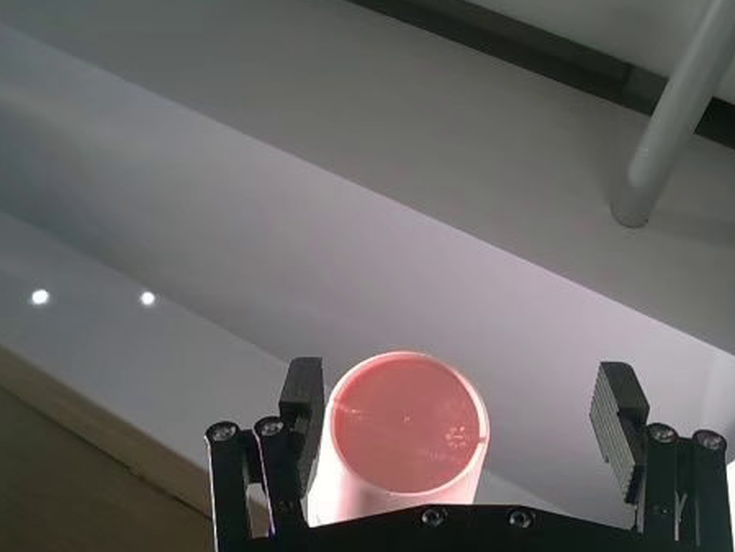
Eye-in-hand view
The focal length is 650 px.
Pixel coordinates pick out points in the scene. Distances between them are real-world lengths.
Give an estimate of the distance between pixel (x=338, y=84) and pixel (x=90, y=264).
approximately 26.7 inches
At what distance from the camera does pixel (x=342, y=54) appear?
approximately 38.6 inches
Camera distance of pixel (x=90, y=264)?
approximately 51.7 inches
How far from the camera would you say pixel (x=338, y=84) is?
approximately 36.6 inches
Can you see whether pixel (x=414, y=218) or pixel (x=148, y=110) is farther from the camera?
pixel (x=148, y=110)
Please tell me the depth of pixel (x=480, y=171) as seen from the camera.
approximately 32.4 inches
